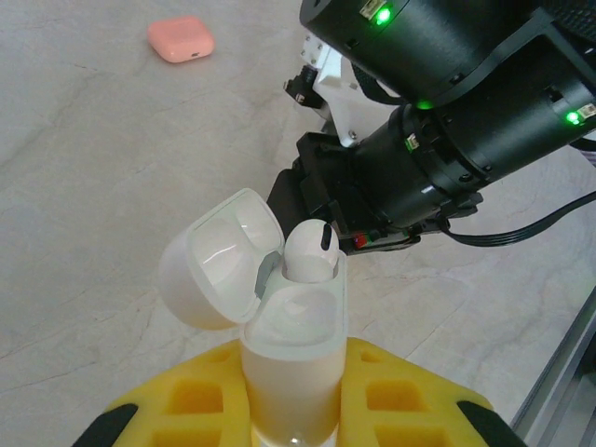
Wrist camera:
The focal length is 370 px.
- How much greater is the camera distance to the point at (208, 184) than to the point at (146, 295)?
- Approximately 5.7cm.
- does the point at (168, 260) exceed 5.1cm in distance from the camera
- Yep.
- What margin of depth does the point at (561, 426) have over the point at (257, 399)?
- Approximately 24.4cm.
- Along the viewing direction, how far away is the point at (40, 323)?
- Approximately 21.7cm.
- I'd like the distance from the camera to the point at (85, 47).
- Approximately 32.3cm.
